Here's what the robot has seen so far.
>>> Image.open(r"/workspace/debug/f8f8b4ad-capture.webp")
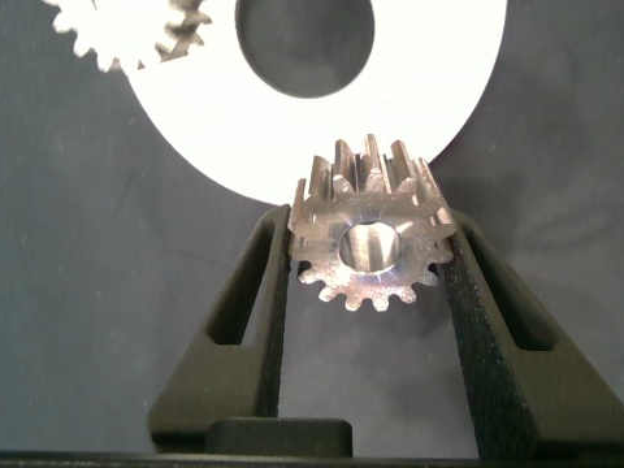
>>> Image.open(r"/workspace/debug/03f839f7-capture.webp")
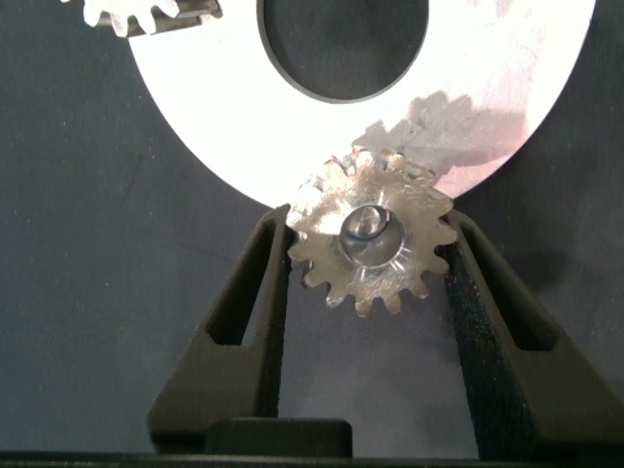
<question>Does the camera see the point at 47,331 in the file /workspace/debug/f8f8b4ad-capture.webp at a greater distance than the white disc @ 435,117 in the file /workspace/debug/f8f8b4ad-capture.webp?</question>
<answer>yes</answer>
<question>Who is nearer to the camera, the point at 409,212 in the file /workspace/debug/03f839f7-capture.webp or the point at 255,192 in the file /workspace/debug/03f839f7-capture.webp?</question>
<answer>point at 409,212 in the file /workspace/debug/03f839f7-capture.webp</answer>
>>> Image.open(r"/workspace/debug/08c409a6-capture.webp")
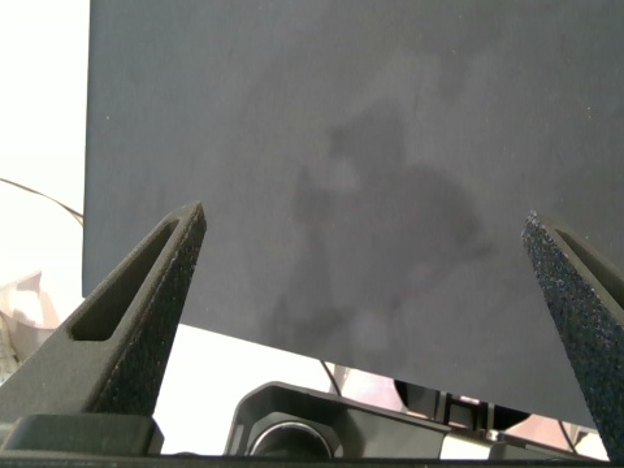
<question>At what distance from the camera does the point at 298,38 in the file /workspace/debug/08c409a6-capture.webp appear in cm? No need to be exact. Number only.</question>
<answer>34</answer>
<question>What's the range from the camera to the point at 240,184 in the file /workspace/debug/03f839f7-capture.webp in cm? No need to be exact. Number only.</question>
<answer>15</answer>
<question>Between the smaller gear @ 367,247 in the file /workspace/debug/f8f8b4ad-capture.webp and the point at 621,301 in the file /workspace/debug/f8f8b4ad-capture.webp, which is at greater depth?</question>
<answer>point at 621,301 in the file /workspace/debug/f8f8b4ad-capture.webp</answer>
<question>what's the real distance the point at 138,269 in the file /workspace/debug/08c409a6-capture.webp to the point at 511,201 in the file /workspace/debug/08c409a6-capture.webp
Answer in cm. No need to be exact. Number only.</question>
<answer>32</answer>
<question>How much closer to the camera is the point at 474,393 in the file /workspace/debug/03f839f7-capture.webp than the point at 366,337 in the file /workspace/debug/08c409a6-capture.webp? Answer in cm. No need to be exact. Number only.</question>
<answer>31</answer>
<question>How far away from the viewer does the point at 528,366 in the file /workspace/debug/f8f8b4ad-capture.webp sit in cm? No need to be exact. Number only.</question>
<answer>7</answer>
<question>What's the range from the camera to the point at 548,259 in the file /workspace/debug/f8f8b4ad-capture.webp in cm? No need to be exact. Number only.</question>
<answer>19</answer>
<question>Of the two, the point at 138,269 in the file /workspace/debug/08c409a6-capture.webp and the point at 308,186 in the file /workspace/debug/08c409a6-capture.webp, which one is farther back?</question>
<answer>point at 308,186 in the file /workspace/debug/08c409a6-capture.webp</answer>
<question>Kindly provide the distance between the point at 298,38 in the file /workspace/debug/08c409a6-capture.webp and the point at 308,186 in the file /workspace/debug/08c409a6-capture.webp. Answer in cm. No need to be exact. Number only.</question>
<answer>12</answer>
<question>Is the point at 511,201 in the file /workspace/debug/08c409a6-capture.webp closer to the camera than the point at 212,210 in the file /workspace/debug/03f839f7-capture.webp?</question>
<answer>no</answer>
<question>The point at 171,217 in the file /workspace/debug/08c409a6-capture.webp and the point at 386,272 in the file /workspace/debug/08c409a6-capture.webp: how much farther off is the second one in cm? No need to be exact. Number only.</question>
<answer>26</answer>
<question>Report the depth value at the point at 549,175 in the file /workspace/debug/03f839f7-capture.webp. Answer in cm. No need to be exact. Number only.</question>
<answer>14</answer>
